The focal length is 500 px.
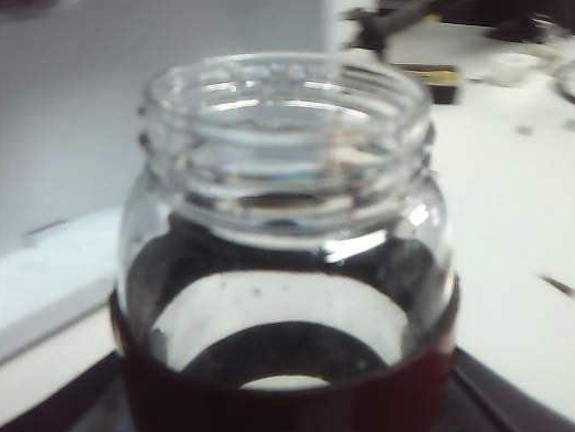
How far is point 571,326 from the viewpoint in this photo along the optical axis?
0.746 ft

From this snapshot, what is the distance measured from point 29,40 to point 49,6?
1.7 cm

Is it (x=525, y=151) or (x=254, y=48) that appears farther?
(x=525, y=151)

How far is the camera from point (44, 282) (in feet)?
0.809

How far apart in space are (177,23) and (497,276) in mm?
206

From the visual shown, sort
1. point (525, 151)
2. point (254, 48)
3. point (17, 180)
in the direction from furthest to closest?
point (525, 151) → point (254, 48) → point (17, 180)

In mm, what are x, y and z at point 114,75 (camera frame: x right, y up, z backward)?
(-84, 68, -243)

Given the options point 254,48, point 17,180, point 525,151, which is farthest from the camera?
point 525,151

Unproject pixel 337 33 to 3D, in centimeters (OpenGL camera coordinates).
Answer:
(2.9, 10.8, -29.9)

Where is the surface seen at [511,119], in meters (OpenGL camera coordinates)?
(0.183, 0.078, -0.413)

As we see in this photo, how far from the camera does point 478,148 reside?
1.229 feet

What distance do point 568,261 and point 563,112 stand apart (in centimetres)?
20.8

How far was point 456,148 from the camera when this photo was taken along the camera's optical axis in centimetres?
37.6

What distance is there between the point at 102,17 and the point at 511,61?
431 millimetres

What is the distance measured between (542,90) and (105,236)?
403 millimetres

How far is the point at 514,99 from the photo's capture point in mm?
446

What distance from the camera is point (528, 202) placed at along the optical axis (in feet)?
1.023

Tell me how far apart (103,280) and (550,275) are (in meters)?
0.224

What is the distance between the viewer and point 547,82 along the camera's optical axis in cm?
47.9

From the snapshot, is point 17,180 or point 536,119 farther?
point 536,119

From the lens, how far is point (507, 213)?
303 millimetres

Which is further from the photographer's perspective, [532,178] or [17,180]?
[532,178]

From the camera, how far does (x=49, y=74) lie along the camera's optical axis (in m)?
0.219
